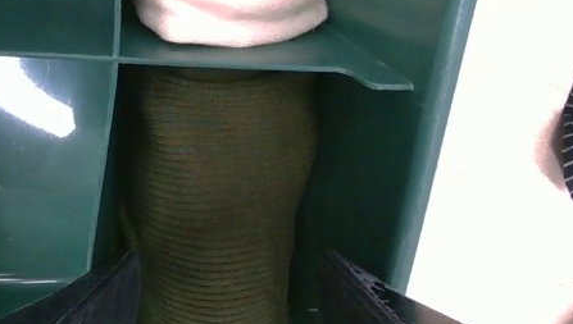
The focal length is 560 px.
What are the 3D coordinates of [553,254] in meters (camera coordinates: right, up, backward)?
(0.118, -0.041, -0.265)

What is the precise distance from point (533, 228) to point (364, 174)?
15.3 centimetres

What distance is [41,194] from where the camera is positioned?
18.9 centimetres

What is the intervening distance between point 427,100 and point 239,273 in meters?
0.07

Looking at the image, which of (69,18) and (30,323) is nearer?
(30,323)

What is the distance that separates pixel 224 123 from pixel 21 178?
92 mm

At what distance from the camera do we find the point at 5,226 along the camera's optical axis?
191 millimetres

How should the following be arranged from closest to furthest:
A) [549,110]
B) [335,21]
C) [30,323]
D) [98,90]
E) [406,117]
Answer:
[30,323] < [406,117] < [335,21] < [98,90] < [549,110]

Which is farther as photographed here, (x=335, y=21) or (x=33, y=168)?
(x=33, y=168)

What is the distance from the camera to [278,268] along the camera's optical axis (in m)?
0.16

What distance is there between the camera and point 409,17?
0.11 meters

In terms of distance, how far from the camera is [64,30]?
0.397 feet

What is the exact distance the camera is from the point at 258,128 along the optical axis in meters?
0.14

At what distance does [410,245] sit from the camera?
12.2cm

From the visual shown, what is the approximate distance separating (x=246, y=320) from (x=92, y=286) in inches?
2.39

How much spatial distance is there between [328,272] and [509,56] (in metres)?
0.13

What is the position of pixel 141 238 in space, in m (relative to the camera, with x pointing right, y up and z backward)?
(-0.039, -0.021, -0.149)

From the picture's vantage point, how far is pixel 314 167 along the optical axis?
156 millimetres

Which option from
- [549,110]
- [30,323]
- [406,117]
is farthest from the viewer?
[549,110]

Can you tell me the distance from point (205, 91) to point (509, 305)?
205mm

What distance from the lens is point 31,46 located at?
4.25 inches

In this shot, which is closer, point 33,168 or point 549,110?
point 33,168

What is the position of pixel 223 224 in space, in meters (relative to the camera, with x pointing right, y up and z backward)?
(-0.017, -0.016, -0.143)
